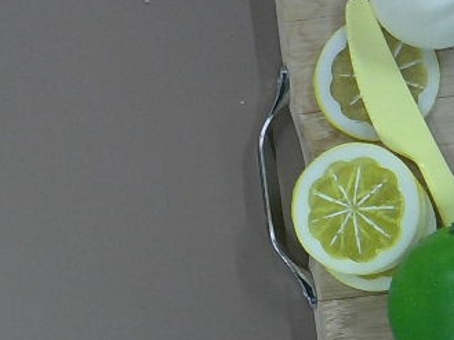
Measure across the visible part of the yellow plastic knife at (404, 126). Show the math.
Actual size ≈ 2.2 cm
Opposite edges: (379, 139), (422, 117)
Size in pixels = √((422 - 379)² + (139 - 117)²) = 48 px
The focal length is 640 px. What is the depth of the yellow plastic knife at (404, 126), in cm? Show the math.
Depth = focal length × actual size / size in pixels = 640 × 2.2 / 48 = 29.3 cm
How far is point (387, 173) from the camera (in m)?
0.286
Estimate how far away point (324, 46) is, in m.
0.302
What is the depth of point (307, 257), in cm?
31.2
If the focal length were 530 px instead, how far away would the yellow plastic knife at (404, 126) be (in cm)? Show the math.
Depth = focal length × actual size / size in pixels = 530 × 2.2 / 48 = 24.3 cm
